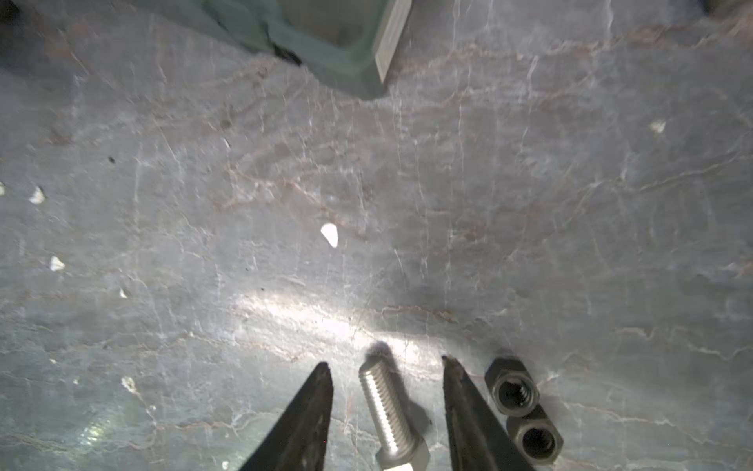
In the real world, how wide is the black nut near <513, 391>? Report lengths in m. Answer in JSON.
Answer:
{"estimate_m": 0.020}
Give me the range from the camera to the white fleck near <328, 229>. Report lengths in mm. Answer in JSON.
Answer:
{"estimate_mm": 143}
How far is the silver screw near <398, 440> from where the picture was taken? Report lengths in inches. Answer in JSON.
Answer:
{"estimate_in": 5.0}
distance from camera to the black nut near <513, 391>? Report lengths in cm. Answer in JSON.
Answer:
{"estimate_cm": 12.7}
